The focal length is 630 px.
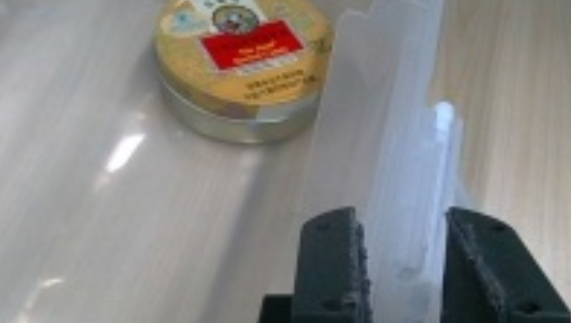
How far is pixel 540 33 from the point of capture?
12.66 inches

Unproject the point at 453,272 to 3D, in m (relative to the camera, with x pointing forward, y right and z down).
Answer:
(0.091, 0.025, 0.016)

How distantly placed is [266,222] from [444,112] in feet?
0.397

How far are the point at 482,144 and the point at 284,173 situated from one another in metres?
0.089

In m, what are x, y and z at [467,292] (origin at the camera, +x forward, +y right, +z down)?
(0.084, 0.025, 0.018)

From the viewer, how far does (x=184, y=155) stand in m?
0.247

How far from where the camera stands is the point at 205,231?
22.6cm

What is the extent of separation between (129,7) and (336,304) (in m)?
0.244

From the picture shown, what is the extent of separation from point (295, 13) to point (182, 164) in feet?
0.253

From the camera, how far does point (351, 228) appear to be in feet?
0.319

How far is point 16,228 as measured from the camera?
0.220 m

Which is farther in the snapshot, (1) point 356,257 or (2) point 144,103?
(2) point 144,103

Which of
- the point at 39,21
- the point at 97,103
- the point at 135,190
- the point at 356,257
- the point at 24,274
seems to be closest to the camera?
the point at 356,257

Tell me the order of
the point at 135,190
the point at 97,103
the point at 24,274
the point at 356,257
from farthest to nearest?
the point at 97,103
the point at 135,190
the point at 24,274
the point at 356,257

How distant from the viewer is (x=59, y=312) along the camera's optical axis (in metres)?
0.203

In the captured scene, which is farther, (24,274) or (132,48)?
(132,48)

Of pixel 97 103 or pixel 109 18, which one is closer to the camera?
pixel 97 103

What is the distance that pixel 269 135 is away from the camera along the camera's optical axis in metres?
0.243

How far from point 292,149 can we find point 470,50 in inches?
4.44

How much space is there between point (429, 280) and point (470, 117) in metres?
0.201

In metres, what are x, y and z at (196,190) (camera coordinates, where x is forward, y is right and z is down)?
(0.237, -0.032, 0.011)

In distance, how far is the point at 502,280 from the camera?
0.078 m

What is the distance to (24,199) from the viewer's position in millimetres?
227
